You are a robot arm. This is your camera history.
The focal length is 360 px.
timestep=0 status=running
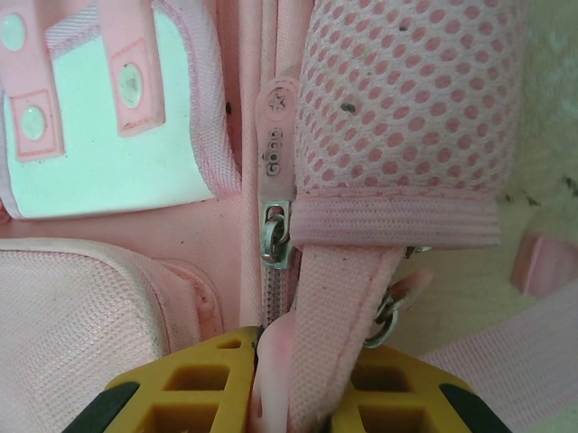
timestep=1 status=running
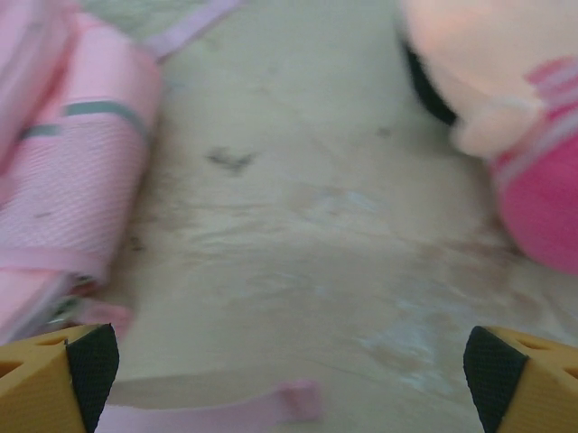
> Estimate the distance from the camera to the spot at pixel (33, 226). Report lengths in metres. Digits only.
0.15
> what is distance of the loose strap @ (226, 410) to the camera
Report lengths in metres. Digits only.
0.15
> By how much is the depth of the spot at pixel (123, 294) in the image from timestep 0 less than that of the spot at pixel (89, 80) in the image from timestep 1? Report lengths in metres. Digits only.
0.09
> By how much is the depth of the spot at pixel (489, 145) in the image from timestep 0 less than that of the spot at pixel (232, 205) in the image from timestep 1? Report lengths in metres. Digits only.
0.14
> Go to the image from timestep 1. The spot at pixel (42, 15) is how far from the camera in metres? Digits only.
0.21
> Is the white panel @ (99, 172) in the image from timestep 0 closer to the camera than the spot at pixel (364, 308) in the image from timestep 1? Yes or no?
yes
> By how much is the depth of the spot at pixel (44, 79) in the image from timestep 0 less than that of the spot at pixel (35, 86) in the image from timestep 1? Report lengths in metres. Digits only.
0.05
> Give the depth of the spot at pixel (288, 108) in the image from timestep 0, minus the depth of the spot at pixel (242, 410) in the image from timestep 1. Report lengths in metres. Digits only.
-0.05
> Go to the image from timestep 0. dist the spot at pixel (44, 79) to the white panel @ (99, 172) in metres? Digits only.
0.05
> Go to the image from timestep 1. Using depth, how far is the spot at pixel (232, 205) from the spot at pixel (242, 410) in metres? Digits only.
0.11
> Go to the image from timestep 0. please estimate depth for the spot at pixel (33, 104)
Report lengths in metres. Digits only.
0.14
